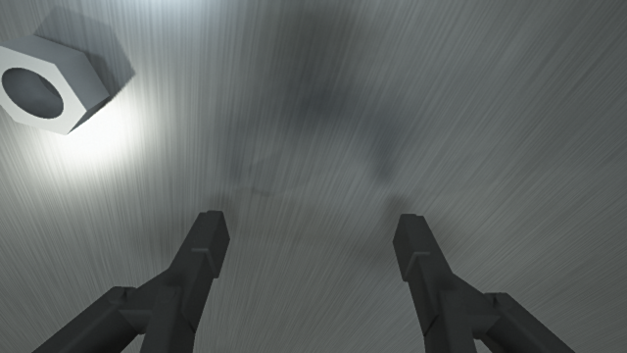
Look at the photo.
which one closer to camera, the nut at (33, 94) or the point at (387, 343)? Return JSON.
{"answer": "nut at (33, 94)"}
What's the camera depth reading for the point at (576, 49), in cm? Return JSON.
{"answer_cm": 9.3}
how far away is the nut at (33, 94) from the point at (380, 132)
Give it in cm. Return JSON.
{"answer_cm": 12.4}
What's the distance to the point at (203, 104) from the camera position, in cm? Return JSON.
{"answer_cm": 10.4}
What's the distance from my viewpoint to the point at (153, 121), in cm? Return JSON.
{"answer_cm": 10.8}
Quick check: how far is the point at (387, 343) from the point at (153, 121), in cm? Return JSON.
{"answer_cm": 24.0}
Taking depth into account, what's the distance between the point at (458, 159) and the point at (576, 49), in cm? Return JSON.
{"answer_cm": 5.1}
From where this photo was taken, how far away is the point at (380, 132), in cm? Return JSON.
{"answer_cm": 11.2}
